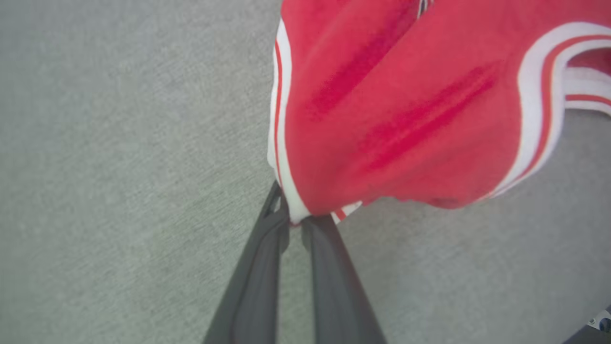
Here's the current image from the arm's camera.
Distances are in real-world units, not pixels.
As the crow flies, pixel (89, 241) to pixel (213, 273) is 8.1 centimeters.
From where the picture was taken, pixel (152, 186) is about 13.8 centimeters away.
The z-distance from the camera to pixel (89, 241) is 13.6 centimeters.
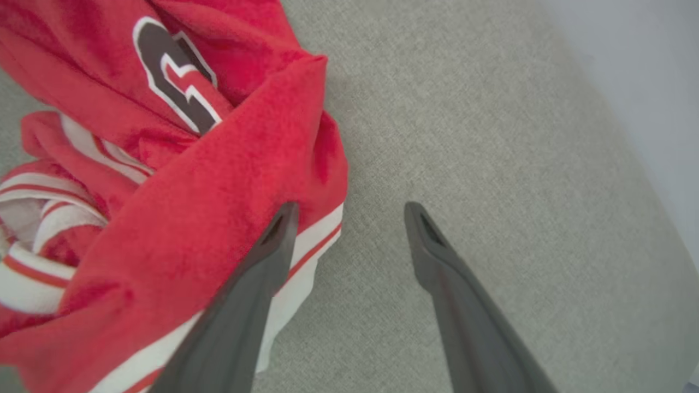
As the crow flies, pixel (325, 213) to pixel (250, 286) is 5.7 centimeters.
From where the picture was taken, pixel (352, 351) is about 16.7 centimeters away.
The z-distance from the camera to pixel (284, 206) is 10.1 centimeters.
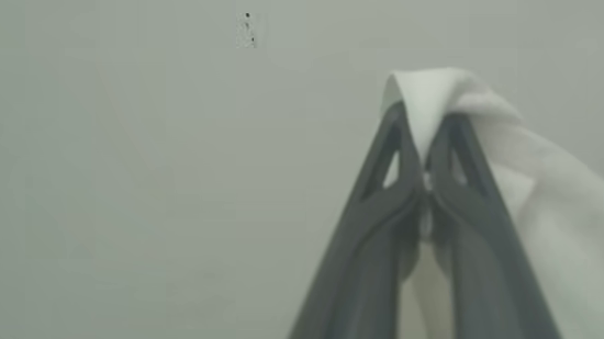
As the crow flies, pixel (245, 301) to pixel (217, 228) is 7.8 centimeters.
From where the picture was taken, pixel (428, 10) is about 57.7 centimeters away.
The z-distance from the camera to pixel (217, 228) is 57.5 centimeters.
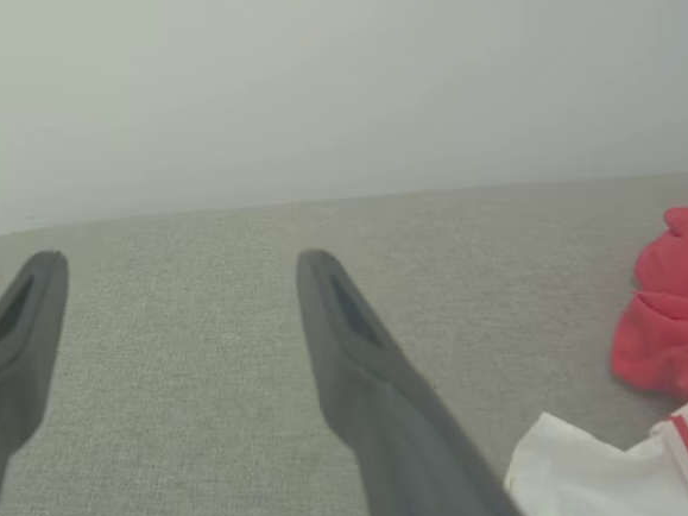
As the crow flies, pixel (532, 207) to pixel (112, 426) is 32.9 centimeters.
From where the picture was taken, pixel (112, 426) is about 27.5 centimeters away.
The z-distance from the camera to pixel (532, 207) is 45.9 centimeters.
